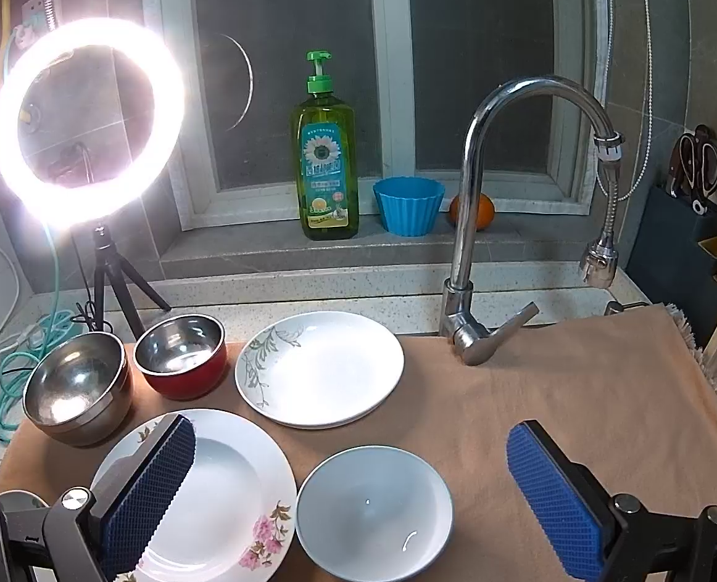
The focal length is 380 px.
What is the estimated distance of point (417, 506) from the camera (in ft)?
0.820

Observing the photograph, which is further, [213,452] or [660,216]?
[660,216]

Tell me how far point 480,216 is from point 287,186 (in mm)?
328

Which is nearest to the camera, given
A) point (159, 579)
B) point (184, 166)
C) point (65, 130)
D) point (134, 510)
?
point (134, 510)

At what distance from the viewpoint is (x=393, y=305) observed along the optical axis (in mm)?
579

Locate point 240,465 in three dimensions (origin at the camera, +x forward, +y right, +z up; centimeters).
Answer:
(30.1, -10.5, -15.4)

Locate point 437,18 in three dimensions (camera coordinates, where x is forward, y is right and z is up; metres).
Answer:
(0.490, 0.129, 0.442)

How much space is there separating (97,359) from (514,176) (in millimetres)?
756

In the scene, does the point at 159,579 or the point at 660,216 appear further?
the point at 660,216

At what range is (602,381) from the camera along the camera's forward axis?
1.219 feet

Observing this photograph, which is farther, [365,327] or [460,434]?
[365,327]

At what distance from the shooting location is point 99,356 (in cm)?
37.1

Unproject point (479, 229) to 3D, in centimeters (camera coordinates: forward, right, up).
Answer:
(58.4, 19.4, 10.1)

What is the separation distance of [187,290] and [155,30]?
1.491 ft

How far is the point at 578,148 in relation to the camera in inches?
24.54

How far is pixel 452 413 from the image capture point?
360 mm

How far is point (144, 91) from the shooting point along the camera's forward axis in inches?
16.56

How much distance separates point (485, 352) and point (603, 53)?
23.19 inches

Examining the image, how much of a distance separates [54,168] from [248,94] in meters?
0.335

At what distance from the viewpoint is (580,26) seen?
1.613 feet

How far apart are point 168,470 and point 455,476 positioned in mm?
282

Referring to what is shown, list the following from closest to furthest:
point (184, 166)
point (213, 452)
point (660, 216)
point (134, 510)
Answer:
1. point (134, 510)
2. point (213, 452)
3. point (660, 216)
4. point (184, 166)

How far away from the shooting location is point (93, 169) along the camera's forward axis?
390mm
